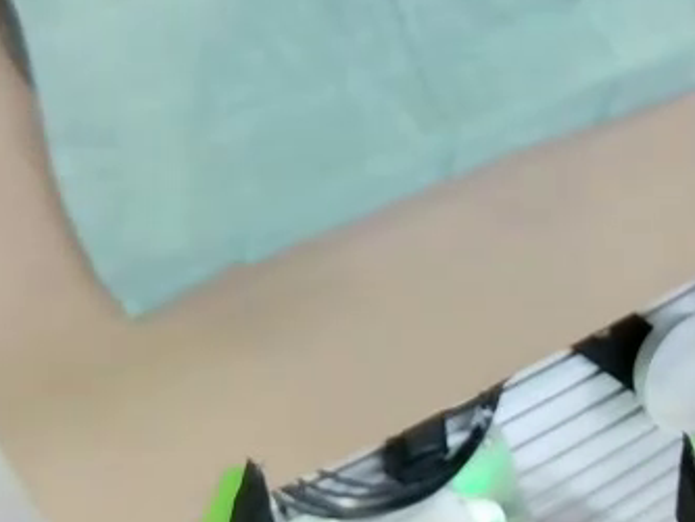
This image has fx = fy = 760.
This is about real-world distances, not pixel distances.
Find the distance between point (x=334, y=243) and point (x=591, y=180). Answer: ~6.5 in
How distant is point (x=485, y=161) from point (x=97, y=364)? Answer: ~9.7 in
Q: distance between point (x=374, y=222) and point (x=82, y=330)? Answer: ~6.8 in
Point (x=485, y=161) — depth? Answer: ~16.9 in
In this picture, how far from the camera is point (x=393, y=259)? Answer: ~16.9 in
Find the distance between point (x=97, y=364) and the camera. Answer: ~15.8 in
